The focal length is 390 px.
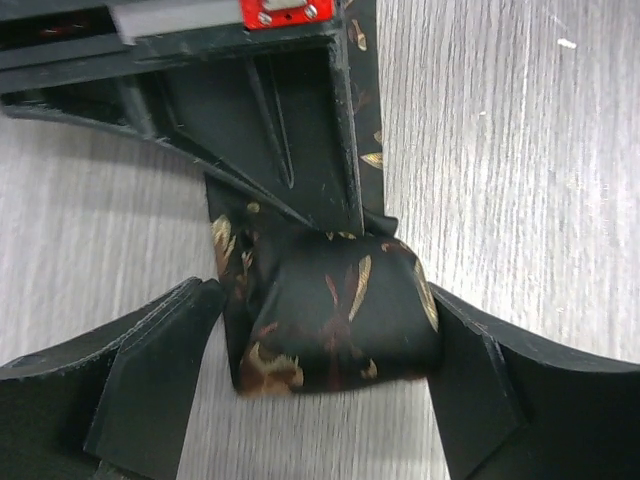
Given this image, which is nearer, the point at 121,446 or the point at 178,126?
the point at 121,446

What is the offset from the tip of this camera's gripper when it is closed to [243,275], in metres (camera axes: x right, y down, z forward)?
(-0.026, -0.006, 0.001)

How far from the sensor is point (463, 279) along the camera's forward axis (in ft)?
0.549

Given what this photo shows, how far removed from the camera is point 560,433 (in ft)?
0.206

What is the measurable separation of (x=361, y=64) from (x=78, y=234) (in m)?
0.139

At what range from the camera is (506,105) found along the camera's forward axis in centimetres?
17.6

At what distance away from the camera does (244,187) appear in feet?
0.425

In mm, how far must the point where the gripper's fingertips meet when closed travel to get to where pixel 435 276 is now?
55

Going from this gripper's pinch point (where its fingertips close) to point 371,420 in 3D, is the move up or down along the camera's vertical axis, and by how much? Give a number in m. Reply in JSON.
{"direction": "down", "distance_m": 0.055}

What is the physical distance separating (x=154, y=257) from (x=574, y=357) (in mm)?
147

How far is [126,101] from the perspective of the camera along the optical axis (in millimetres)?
108

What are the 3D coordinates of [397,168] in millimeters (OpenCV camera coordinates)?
(33, -32, 170)

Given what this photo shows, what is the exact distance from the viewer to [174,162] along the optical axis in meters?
0.165

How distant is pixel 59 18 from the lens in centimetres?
8.9

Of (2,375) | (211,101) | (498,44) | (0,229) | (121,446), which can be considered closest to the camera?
(2,375)

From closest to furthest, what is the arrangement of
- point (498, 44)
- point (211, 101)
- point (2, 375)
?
point (2, 375), point (211, 101), point (498, 44)

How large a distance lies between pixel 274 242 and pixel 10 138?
123 mm

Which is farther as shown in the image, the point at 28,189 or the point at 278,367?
the point at 28,189

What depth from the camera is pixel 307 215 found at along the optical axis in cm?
13.9

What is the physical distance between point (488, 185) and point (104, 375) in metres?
0.159

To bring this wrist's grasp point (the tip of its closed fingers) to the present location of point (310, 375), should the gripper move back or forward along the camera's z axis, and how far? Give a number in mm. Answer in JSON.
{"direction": "back", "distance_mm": 26}

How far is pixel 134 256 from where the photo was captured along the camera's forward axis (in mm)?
161

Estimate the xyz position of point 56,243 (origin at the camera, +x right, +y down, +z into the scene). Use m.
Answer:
(-0.108, 0.001, 0.159)

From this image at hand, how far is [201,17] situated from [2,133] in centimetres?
12.9

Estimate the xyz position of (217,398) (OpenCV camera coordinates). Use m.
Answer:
(-0.042, 0.063, 0.157)

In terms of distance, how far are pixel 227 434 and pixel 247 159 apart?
0.109m

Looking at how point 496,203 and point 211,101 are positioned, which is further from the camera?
point 496,203
